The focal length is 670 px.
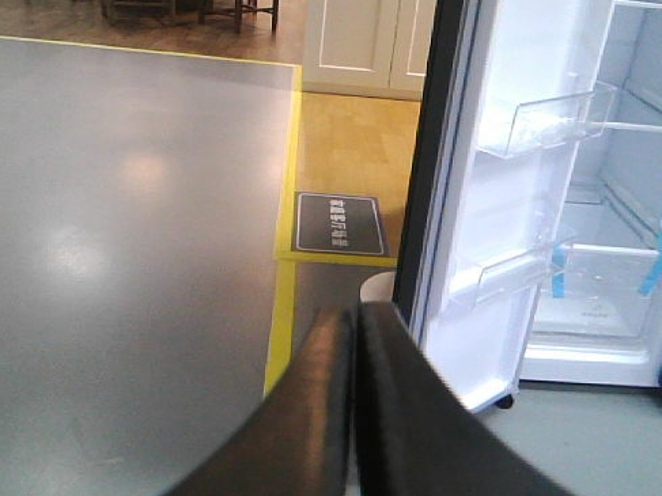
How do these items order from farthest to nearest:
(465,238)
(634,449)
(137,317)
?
1. (137,317)
2. (634,449)
3. (465,238)

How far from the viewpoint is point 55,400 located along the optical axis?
4.746 feet

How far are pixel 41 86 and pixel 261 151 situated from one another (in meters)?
1.286

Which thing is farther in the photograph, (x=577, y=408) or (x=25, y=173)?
(x=25, y=173)

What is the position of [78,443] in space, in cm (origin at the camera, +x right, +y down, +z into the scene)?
(-48.3, 37.2, 134.9)

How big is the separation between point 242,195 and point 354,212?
403mm

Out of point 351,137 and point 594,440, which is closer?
point 594,440

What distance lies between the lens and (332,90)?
3713 millimetres

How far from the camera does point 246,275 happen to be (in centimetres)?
192.6

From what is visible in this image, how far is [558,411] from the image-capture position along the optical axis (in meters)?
1.532

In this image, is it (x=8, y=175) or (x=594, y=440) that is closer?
(x=594, y=440)

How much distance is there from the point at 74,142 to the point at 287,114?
984 mm

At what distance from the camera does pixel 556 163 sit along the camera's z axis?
1181 mm

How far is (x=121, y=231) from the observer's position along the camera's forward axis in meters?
2.083

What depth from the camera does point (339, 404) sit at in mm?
89

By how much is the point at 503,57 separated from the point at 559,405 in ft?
2.931

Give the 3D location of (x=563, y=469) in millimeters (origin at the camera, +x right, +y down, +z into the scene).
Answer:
(466, 442, 1383)

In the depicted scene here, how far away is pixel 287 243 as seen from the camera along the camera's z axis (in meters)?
2.098

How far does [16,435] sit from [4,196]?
43.75 inches

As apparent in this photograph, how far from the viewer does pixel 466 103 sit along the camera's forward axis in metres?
0.961

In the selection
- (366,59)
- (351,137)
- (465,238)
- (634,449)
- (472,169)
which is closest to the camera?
(472,169)

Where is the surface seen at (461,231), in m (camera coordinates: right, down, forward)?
(0.213, -0.026, 1.093)

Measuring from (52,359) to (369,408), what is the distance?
1598 mm
